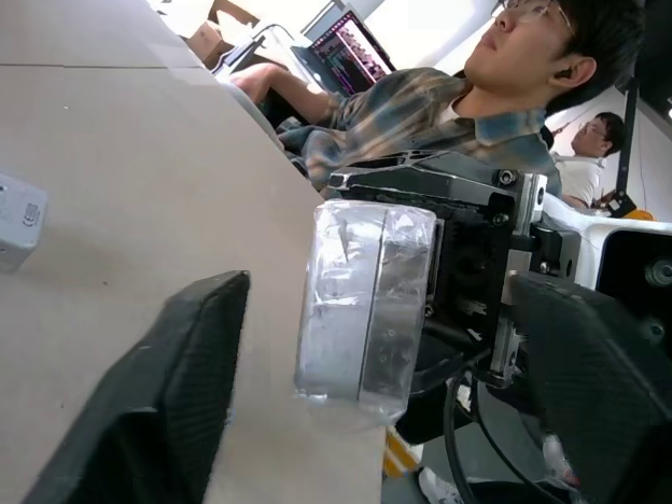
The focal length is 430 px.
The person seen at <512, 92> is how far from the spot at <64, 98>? 0.735 m or so.
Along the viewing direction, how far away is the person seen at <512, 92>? The person seen at <512, 92> sits about 0.785 m away.
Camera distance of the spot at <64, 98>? Its depth is about 0.300 m.
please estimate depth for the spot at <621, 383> 0.064 m, roughly.
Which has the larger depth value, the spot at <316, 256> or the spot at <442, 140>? The spot at <442, 140>, by depth.
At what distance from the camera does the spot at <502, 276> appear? The spot at <502, 276> sits about 0.136 m away.
